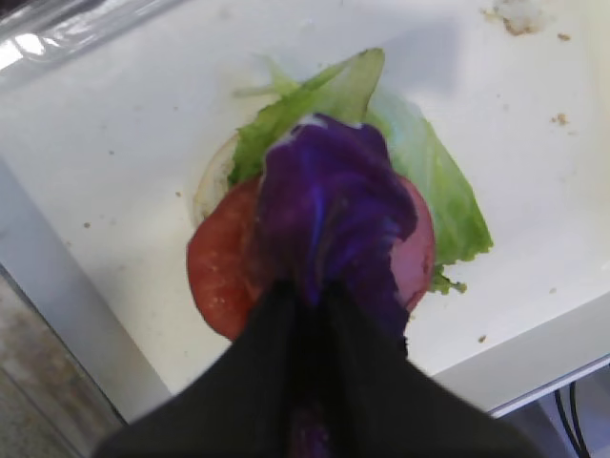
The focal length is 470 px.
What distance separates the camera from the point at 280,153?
4.56 inches

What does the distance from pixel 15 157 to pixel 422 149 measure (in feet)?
0.490

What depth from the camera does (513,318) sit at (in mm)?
226

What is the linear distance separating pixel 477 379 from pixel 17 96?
0.225m

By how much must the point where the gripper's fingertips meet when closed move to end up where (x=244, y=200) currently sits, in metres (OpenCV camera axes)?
(-0.021, -0.030, 0.031)

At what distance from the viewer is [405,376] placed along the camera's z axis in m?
0.074

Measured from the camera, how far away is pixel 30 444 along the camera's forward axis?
204 millimetres

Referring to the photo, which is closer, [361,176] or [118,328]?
[361,176]

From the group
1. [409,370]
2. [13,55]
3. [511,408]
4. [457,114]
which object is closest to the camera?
[409,370]

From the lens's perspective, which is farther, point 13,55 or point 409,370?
point 13,55

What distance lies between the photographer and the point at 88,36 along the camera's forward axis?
6.15 inches

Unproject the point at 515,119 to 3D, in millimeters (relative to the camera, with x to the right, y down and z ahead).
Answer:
(85, -35, 190)

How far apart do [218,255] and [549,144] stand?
0.144 meters

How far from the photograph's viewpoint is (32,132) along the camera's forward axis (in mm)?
164

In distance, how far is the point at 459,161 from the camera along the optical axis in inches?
7.58

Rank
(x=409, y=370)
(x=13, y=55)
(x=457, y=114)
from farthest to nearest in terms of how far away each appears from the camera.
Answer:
(x=457, y=114) > (x=13, y=55) > (x=409, y=370)

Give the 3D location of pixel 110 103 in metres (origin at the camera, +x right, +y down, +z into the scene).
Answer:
(-0.069, -0.036, 0.164)

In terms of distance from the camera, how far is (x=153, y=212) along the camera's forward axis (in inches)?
7.09

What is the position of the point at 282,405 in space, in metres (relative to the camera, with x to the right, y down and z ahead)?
(-0.004, 0.030, 0.071)

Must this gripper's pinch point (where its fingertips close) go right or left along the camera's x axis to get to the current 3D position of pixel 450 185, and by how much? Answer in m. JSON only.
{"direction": "right", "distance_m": 0.058}

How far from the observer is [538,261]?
216mm

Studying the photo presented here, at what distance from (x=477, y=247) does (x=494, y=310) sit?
0.039 m

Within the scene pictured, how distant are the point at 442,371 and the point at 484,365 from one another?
0.020m

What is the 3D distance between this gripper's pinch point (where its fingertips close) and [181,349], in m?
0.104

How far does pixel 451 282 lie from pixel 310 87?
4.46 inches

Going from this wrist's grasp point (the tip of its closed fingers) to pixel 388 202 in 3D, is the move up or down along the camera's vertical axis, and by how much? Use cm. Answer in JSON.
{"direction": "up", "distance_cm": 2.9}

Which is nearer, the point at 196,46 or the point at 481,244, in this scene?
the point at 196,46
